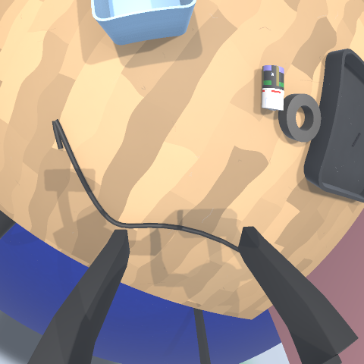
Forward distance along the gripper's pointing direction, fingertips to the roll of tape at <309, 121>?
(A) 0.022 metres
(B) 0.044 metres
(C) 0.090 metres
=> (C)
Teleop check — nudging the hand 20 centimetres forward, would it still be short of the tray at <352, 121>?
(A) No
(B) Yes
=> (A)
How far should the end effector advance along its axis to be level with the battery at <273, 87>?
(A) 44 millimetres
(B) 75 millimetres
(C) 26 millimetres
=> (B)
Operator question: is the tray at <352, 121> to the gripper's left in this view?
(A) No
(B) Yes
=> (A)
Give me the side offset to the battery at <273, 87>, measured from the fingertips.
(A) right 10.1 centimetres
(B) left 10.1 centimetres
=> (A)
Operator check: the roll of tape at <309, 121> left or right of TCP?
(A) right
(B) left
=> (A)
